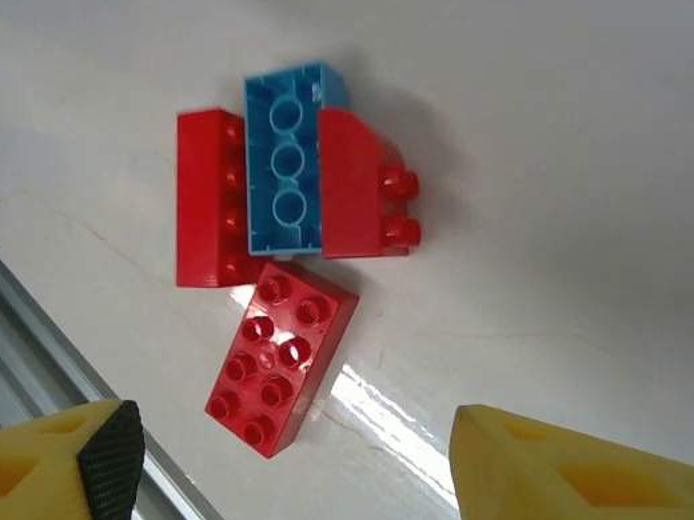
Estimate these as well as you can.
Prompt: Give the two-axis move, ignoring depth, that centers the gripper on the long red brick located at (207, 200). Roughly is fine.
Response: 3 cm left, then 0 cm up

Prompt: what correction lines the end effector up with the blue brick located at (287, 174)? horizontal and vertical
Roughly is fine.
Response: 0 cm left, then 1 cm up

Prompt: How far is the eight-stud red brick located at (279, 354) from where the fingertips are? Roughly is fine.
Response: ~9 cm

